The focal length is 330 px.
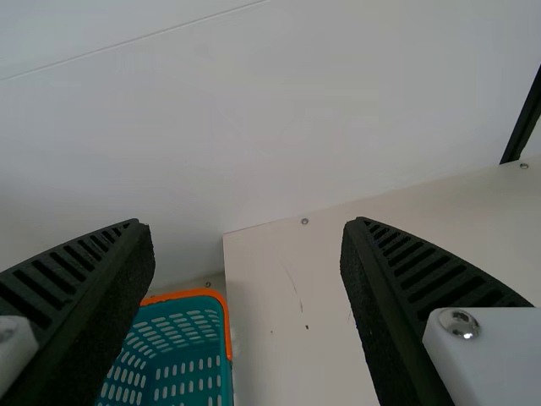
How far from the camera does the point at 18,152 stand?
0.490m

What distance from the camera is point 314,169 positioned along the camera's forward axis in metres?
0.598

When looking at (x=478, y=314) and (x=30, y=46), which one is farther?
(x=30, y=46)

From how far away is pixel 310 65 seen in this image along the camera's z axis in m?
0.459

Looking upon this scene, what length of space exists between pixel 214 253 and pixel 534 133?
2.213 ft

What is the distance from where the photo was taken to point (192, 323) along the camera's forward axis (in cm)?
59.3

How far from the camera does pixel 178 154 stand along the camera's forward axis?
0.532m

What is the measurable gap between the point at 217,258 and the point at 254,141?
319 mm

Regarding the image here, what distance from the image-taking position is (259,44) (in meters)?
0.429

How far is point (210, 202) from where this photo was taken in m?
0.617

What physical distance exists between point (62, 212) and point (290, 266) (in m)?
0.420

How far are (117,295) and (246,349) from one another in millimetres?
486

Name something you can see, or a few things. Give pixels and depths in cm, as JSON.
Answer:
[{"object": "basket", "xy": [174, 359], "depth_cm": 61.9}]

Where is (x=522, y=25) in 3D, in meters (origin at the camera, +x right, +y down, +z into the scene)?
(0.356, -0.242, 0.462)

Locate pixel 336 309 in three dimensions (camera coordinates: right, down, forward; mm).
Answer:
(107, 182, 538)

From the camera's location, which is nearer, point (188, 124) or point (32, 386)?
point (32, 386)

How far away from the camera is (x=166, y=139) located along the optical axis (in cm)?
50.9
